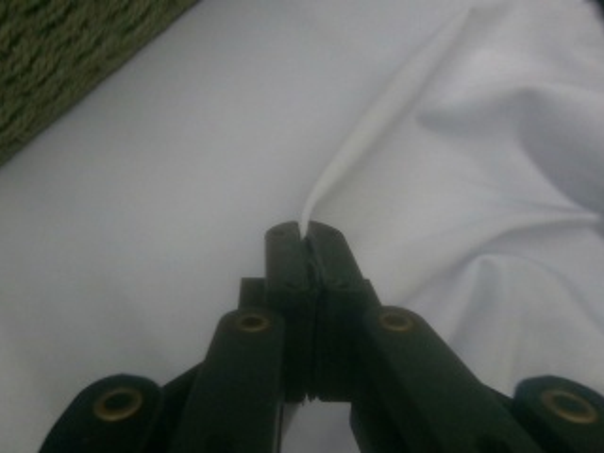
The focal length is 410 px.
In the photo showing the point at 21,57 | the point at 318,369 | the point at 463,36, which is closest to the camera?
the point at 318,369

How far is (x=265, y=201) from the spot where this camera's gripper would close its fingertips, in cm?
6.1

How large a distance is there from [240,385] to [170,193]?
0.13 metres

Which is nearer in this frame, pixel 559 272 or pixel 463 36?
pixel 559 272

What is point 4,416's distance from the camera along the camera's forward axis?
0.495 feet

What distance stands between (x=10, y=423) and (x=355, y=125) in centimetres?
18.4

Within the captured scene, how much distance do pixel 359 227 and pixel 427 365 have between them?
0.334ft

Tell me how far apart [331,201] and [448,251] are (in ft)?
0.15

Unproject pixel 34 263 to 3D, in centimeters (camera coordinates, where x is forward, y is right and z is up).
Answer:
(17.0, -11.8, -1.6)

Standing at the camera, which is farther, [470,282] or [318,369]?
[470,282]

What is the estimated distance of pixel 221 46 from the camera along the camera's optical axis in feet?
0.64

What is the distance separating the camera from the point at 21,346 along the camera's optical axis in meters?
0.16

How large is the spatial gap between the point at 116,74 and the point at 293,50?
0.293 ft

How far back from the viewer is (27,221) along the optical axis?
176mm

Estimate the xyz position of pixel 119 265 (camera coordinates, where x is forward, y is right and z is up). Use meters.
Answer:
(0.166, -0.077, -0.016)

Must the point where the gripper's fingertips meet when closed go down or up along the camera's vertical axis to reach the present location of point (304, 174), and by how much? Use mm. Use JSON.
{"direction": "up", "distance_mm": 30}

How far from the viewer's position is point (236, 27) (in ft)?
0.65

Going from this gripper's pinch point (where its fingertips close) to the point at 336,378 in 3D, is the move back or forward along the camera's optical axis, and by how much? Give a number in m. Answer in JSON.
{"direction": "back", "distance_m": 0.029}

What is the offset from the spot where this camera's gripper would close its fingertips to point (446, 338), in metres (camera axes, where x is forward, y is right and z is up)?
(0.022, 0.048, -0.027)

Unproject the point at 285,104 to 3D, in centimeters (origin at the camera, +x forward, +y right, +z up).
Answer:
(18.2, -0.7, 5.4)

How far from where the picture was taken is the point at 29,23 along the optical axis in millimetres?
155

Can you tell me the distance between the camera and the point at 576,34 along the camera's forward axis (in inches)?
7.09

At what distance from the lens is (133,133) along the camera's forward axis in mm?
185

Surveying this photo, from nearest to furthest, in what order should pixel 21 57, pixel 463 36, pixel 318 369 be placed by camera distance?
pixel 318 369 < pixel 21 57 < pixel 463 36

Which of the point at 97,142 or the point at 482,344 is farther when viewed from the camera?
the point at 97,142

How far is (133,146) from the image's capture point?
0.601ft

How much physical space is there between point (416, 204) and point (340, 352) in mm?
95
